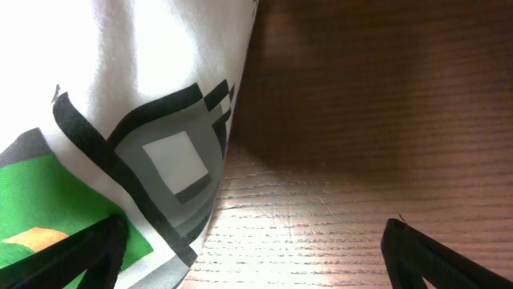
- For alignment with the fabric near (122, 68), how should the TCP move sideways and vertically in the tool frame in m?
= left: 0.038 and up: 0.060
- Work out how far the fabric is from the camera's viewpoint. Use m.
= 0.075
